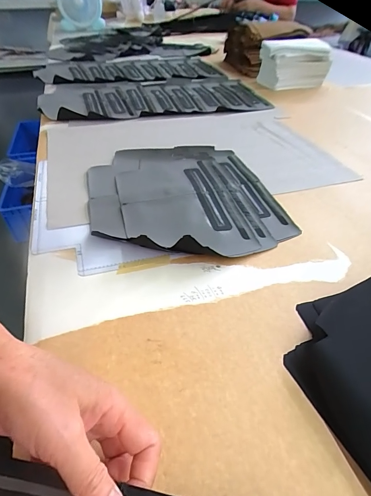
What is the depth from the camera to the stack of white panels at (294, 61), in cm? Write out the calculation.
Edges: (260, 66), (332, 62)
Real size across the view ≈ 22.6 cm
Size in pixels = sqrt((332 - 260)^2 + (66 - 62)^2) = 72 px
Focal length ≈ 310 px
Depth = focal length * real size / size in pixels = 310 * 22.6 / 72 = 97.3 cm
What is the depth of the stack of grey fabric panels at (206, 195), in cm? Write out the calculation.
Edges: (89, 230), (301, 230)
Real size across the view ≈ 34.3 cm
Size in pixels = 301 - 89 = 212 px
Depth = focal length * real size / size in pixels = 310 * 34.3 / 212 = 50.2 cm
